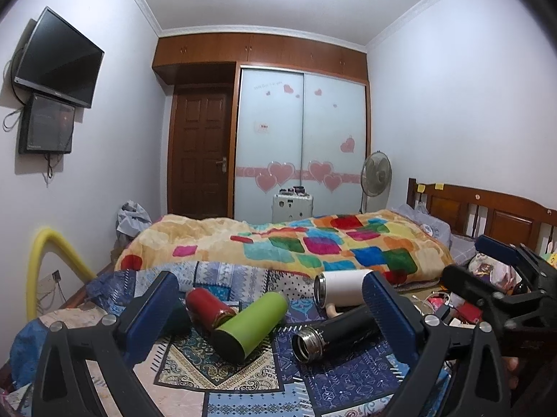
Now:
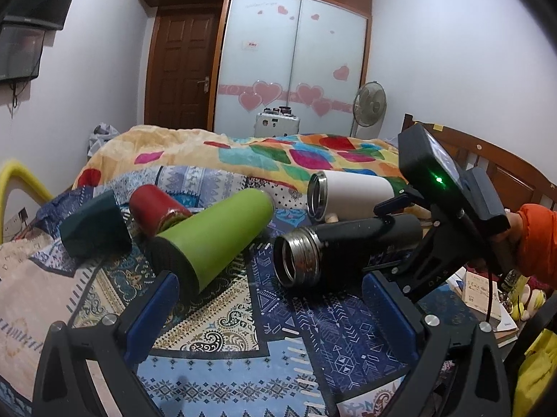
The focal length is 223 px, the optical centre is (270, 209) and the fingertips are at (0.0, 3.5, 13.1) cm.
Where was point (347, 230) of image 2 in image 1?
[341, 326]
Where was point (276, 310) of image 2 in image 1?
[289, 368]
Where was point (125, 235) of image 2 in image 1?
[188, 324]
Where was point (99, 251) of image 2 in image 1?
[169, 333]
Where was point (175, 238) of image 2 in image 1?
[229, 330]
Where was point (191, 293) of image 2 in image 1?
[239, 360]
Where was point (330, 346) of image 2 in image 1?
[320, 386]
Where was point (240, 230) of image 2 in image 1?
[267, 322]
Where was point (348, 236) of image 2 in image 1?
[342, 331]
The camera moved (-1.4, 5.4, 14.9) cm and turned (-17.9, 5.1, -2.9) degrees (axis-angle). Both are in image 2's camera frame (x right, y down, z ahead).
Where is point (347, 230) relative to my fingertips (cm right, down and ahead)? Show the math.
In image 1: (341, 326)
Lens distortion: too large to triangulate
Depth ≈ 20.7 cm
Right of the camera ≈ 7.4 cm
Down from the camera ≈ 2.1 cm
From the fingertips = (right, down, depth) − fingertips = (7.4, 2.1, 20.7) − (0.0, 3.5, 13.1) = (7.4, -1.4, 7.6) cm
Between the fingers? no
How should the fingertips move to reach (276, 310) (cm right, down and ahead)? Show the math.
In image 1: (289, 368)
Lens distortion: too large to triangulate
Depth ≈ 18.8 cm
Right of the camera ≈ 0.5 cm
Down from the camera ≈ 9.2 cm
From the fingertips = (right, down, depth) − fingertips = (0.5, 9.2, 18.8) − (0.0, 3.5, 13.1) = (0.5, 5.7, 5.7) cm
Between the fingers? no
